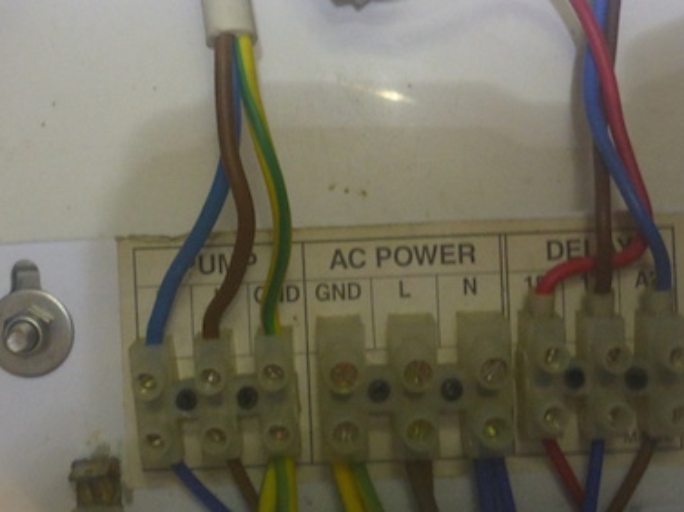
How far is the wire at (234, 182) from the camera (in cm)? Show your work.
Edge pixels: (230, 34), (219, 337)
Real size ≈ 4.9 cm
Size in the image = √((230 - 219)² + (337 - 34)²) = 303 px
Focal length ≈ 1170 px
Depth = focal length × real size / size in the image = 1170 × 4.9 / 303 = 18.9 cm
